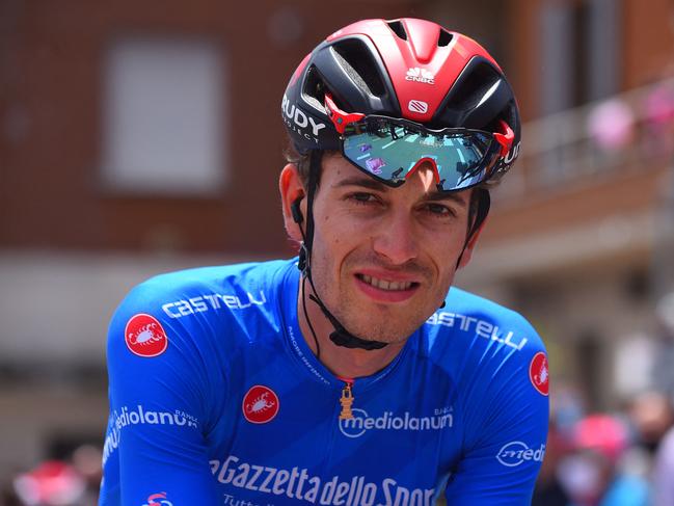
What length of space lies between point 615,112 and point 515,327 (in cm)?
1184

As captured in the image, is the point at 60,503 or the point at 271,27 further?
the point at 271,27

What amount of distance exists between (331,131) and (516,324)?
0.81 metres

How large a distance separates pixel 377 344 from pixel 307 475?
1.33 feet

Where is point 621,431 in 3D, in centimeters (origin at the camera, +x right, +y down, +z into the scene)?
(183, 115, 888)

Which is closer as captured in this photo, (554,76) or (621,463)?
(621,463)

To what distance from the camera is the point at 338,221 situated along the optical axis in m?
3.43

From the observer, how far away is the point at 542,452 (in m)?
3.71

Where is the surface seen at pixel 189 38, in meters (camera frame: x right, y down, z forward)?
(-2.20, -3.19, 20.52)

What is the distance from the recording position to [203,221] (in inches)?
814

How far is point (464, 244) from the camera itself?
11.7 feet

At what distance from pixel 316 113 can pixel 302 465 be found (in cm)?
92

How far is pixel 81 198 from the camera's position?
2028cm

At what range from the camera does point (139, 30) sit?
2028cm

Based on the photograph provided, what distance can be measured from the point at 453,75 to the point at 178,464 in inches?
46.6

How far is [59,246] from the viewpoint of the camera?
2030 centimetres

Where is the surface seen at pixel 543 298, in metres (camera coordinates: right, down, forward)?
(2.83, 0.63, 18.84)

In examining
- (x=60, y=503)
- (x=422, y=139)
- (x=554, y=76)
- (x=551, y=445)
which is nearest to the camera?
(x=422, y=139)

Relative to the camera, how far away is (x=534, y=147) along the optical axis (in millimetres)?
18188

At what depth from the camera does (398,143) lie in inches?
131

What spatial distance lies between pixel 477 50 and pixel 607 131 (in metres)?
11.9

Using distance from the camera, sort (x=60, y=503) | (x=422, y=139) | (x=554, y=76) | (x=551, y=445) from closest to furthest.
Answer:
(x=422, y=139) < (x=551, y=445) < (x=60, y=503) < (x=554, y=76)

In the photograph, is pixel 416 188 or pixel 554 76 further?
pixel 554 76
